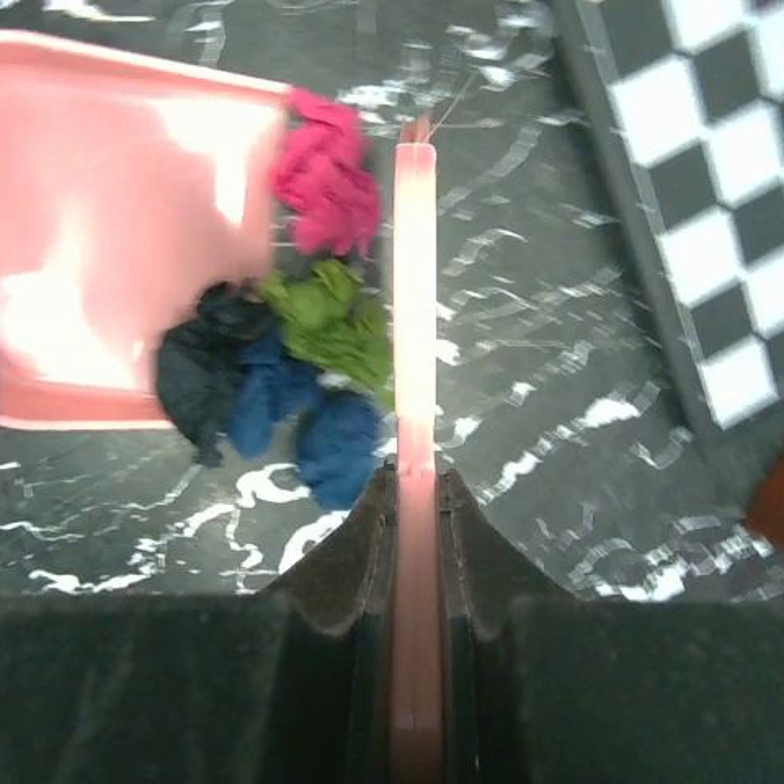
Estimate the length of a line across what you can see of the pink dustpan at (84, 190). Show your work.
True size ≈ 14.3 cm
Endpoints: (60, 426), (100, 48)
Size in pixels = √((100 - 60)² + (426 - 48)²) = 380 px
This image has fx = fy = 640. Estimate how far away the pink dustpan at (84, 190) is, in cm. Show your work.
Depth = focal length × true size / size in pixels = 640 × 14.3 / 380 = 24.1 cm
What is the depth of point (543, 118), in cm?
29.1
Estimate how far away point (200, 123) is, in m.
0.257
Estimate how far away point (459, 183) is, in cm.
29.1
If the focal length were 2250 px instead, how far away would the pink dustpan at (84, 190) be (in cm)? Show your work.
Depth = focal length × true size / size in pixels = 2250 × 14.3 / 380 = 84.7 cm
